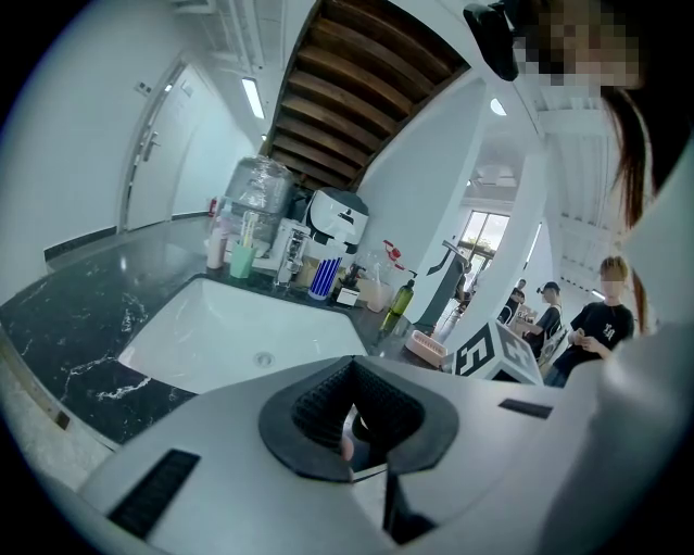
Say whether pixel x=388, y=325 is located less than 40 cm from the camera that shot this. No
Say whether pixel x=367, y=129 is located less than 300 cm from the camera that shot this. Yes
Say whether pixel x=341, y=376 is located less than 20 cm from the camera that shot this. Yes
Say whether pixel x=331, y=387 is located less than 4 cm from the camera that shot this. No
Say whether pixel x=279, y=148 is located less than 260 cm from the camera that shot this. Yes
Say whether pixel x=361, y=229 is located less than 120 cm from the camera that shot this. No
